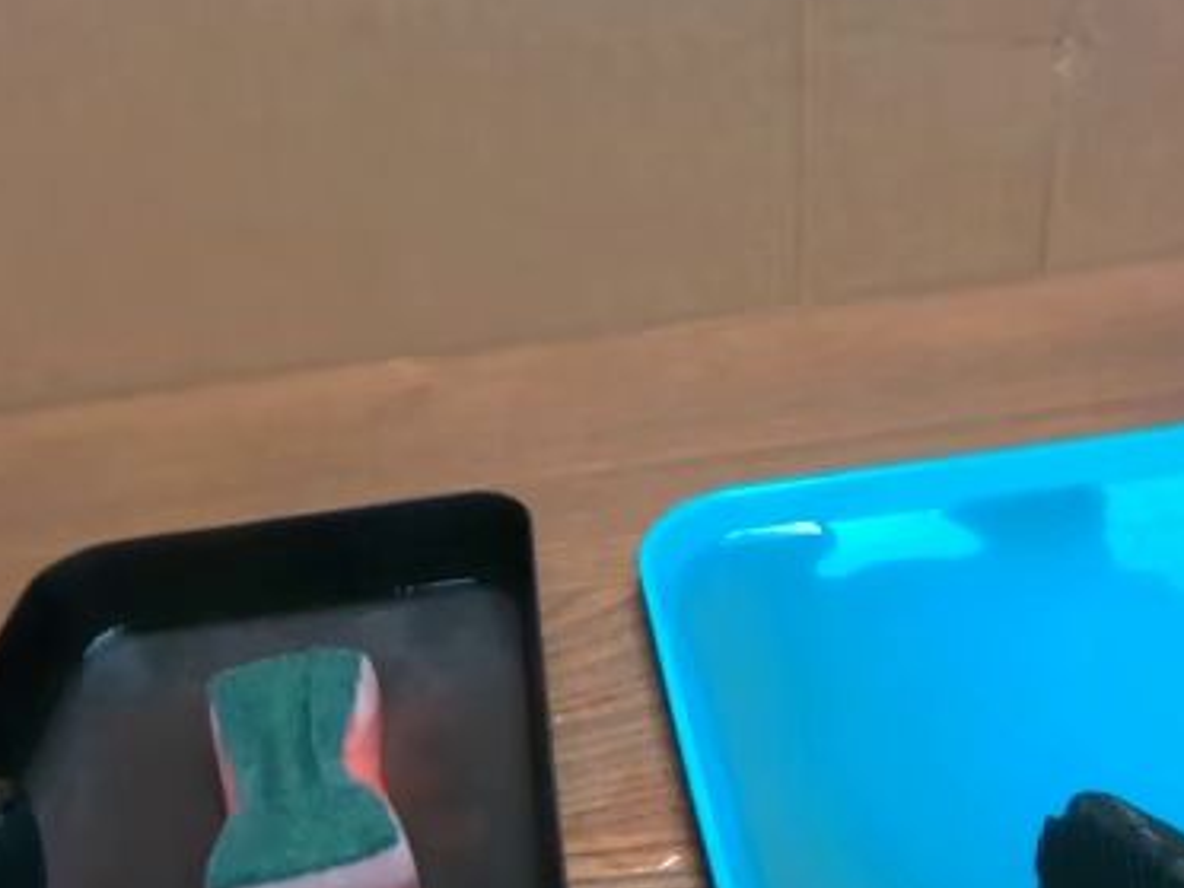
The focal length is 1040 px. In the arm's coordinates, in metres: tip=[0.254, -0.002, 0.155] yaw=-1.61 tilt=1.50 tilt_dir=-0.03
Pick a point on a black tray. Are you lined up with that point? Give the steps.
Black tray: at (396, 580)
Spot straight below the gripper: below the image
Gap right in the image ≈ -0.076 m
Gap up in the image ≈ 0.262 m
Image right, in the arm's axes = (cos(yaw), sin(yaw)) = (cos(-1.61), sin(-1.61)) = (-0.039, -0.999)
Image up, in the arm's axes = (-sin(yaw), cos(yaw)) = (0.999, -0.039)
Move = gap right × image right + gap up × image up = -0.076 × (-0.039, -0.999) + 0.262 × (0.999, -0.039) = (0.265, 0.066) m
Goal = tip + move = (0.254, -0.002) + (0.265, 0.066) = (0.519, 0.064) m
Length of the move = √(0.265² + 0.066²) = 0.273 m
Lined up (within 0.02 m)? 0.273 ≥ 0.02, so no
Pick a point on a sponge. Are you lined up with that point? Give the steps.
Sponge: at (310, 880)
Spot straight below the gripper: below the image
Gap right in the image ≈ -0.076 m
Gap up in the image ≈ 0.112 m
Image right, in the arm's axes = (cos(yaw), sin(yaw)) = (cos(-1.61), sin(-1.61)) = (-0.039, -0.999)
Image up, in the arm's axes = (-sin(yaw), cos(yaw)) = (0.999, -0.039)
Move = gap right × image right + gap up × image up = -0.076 × (-0.039, -0.999) + 0.112 × (0.999, -0.039) = (0.115, 0.072) m
Goal = tip + move = (0.254, -0.002) + (0.115, 0.072) = (0.369, 0.070) m
Length of the move = √(0.115² + 0.072²) = 0.136 m
Lined up (within 0.02 m)? 0.136 ≥ 0.02, so no
